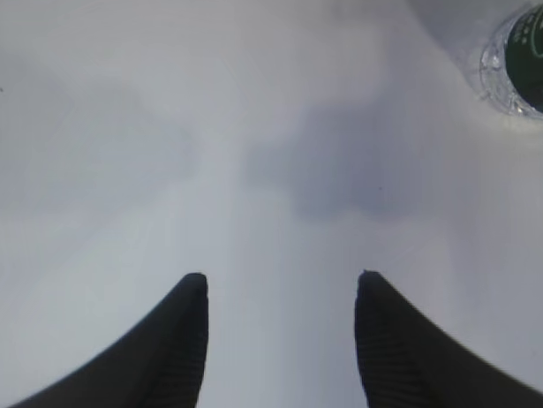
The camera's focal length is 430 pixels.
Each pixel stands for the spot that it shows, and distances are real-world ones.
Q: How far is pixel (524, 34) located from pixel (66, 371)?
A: 11.3 inches
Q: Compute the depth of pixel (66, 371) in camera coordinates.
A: 9.2 inches
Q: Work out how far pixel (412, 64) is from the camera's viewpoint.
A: 9.7 inches
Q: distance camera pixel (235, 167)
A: 9.4 inches
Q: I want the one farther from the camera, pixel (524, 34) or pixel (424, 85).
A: Pixel (424, 85)
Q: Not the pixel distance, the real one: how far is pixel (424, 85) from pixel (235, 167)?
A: 4.6 inches
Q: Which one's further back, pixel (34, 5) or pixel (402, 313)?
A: Pixel (34, 5)
